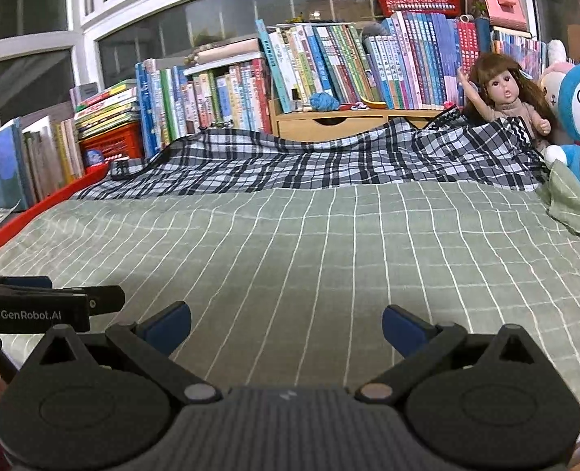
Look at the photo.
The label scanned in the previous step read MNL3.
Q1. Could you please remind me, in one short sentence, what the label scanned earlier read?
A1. The label scanned earlier read MNL3.

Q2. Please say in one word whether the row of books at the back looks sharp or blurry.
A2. Sharp

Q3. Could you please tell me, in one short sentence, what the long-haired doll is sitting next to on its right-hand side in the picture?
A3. The long-haired doll is next to a blue and white plush toy.

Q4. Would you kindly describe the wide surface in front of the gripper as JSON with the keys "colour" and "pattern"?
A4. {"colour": "greyish green", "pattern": "thin light stripes"}

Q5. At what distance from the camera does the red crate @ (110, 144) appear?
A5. 71.2 centimetres

